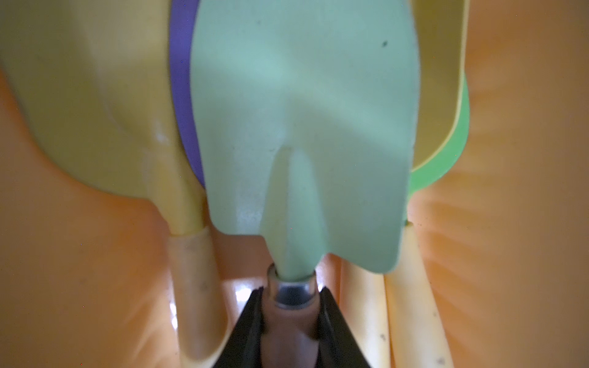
How far is the spot at x=100, y=86 from where the picture was taken?
2.4 inches
How far is the spot at x=445, y=279 from the spot at x=171, y=356?
5.5 inches
Which one is closer up, the spot at x=445, y=279 or the spot at x=78, y=178?
the spot at x=78, y=178
Please tell me the depth of the spot at x=67, y=210 as seen from the camera.
2.4 inches
depth of the spot at x=171, y=356
3.9 inches
Give me the range from the camera to the spot at x=140, y=185.
2.9 inches
Camera-to-spot at x=267, y=313 range?
2.8 inches
